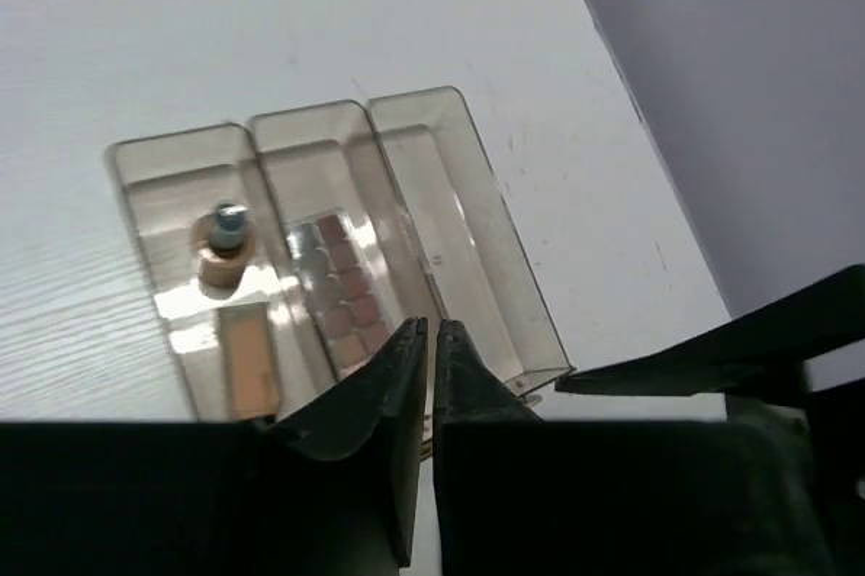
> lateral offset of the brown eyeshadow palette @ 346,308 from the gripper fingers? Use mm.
73 mm to the left.
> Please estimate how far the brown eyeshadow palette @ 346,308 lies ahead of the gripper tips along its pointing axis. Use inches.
6.1 in.
